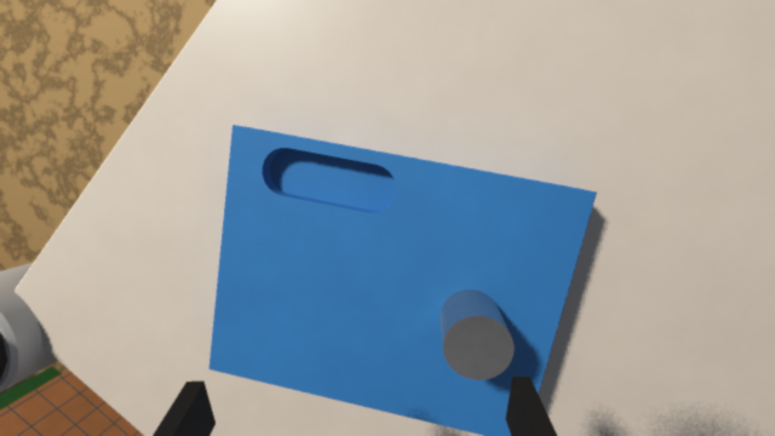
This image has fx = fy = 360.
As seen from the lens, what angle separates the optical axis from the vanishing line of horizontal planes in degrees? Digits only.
78
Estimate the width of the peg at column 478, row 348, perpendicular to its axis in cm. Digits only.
3.5
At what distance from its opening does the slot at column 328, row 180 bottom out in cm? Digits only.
1.1
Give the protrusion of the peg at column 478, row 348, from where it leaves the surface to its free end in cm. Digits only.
3.6
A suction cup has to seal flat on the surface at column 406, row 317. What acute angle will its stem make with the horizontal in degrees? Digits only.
90
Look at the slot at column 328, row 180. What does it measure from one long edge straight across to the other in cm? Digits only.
2.8
